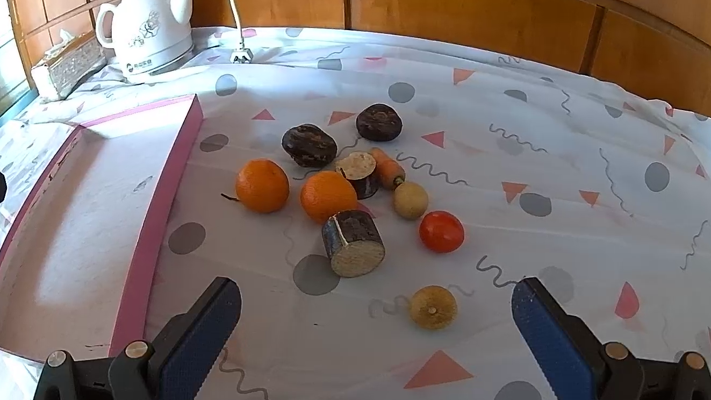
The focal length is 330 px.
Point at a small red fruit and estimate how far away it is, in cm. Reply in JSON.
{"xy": [440, 231], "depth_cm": 21.4}
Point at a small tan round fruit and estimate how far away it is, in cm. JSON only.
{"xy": [431, 304], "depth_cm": 17.1}
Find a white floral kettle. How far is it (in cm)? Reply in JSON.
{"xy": [151, 30], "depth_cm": 40.3}
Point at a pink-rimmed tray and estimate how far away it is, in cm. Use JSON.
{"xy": [115, 205], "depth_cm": 23.0}
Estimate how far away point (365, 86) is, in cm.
38.5
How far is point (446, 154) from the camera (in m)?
0.310
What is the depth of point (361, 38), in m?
0.479
